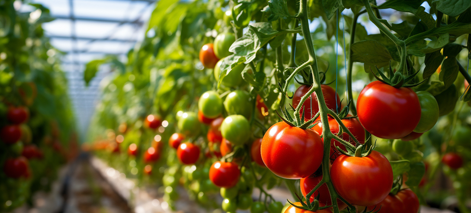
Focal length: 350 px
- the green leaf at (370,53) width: 3.2 cm
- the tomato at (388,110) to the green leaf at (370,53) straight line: 12.4 cm
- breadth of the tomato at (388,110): 7.3 cm
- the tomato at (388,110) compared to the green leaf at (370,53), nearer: the tomato
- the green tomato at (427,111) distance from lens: 43.2 cm
